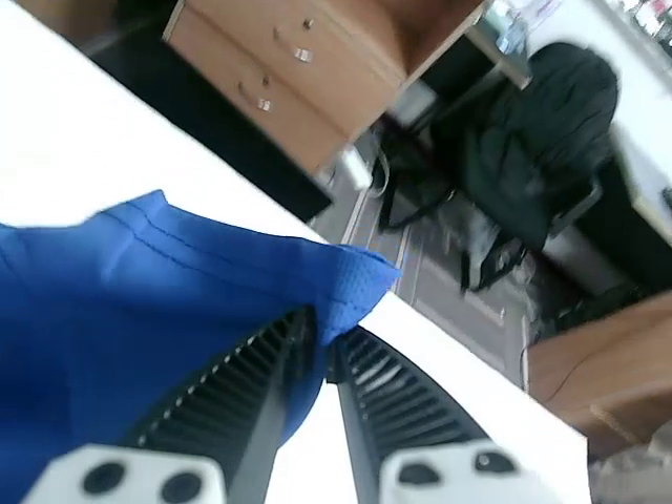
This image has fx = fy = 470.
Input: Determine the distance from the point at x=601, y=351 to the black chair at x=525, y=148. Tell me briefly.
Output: About 83.4 centimetres.
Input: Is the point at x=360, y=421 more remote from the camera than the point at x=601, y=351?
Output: no
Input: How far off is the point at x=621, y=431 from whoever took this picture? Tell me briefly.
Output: Maybe 171.5 centimetres.
